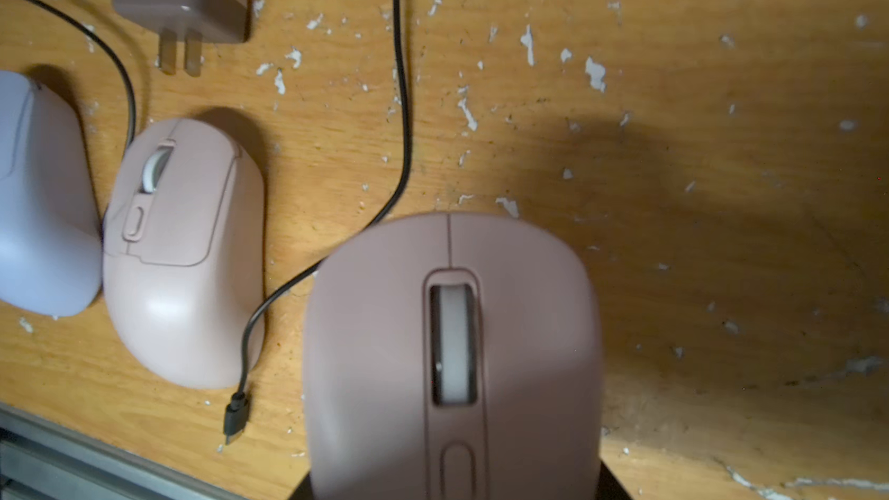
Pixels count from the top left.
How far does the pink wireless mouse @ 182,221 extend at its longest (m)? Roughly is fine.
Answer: 0.10
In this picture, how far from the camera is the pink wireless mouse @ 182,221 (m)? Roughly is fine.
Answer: 0.13
